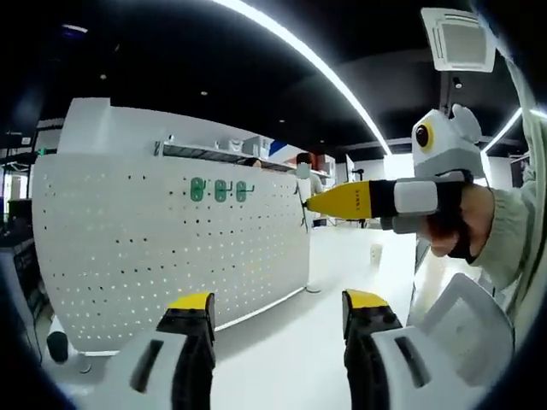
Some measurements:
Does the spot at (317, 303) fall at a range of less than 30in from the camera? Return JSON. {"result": true}
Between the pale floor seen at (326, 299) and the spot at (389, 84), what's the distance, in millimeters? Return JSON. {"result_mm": 3133}
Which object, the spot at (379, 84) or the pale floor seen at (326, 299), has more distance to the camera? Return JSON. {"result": "spot at (379, 84)"}
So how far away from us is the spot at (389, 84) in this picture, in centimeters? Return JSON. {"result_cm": 194.5}
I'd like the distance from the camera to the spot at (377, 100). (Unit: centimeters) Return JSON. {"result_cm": 243.8}
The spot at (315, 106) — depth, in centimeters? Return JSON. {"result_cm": 284.2}
